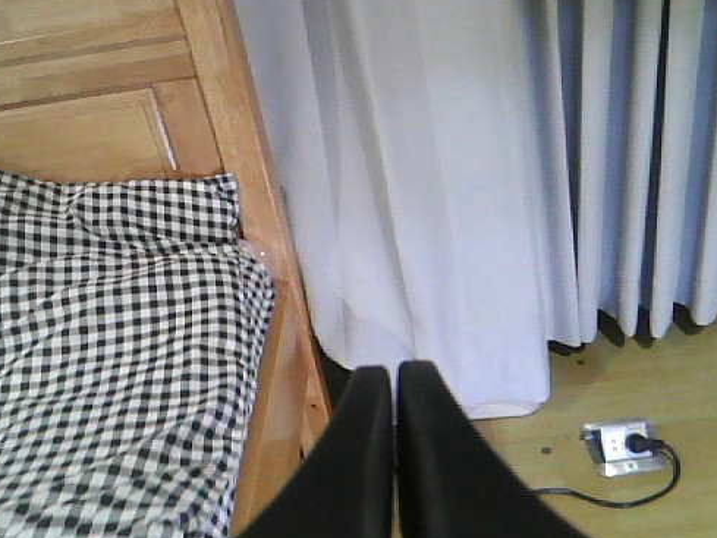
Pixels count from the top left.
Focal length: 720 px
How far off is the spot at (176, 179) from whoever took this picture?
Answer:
approximately 42.6 inches
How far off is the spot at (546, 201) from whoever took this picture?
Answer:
approximately 51.2 inches
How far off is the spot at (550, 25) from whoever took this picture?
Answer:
approximately 44.6 inches
